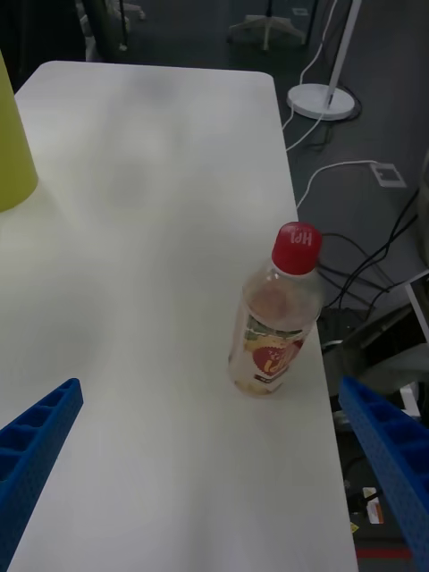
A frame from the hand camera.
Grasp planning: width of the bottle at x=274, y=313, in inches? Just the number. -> 2.4
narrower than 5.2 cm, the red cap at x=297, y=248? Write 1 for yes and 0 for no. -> 1
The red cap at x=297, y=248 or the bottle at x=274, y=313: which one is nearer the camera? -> red cap
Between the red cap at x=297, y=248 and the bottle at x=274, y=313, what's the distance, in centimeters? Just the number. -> 5.8
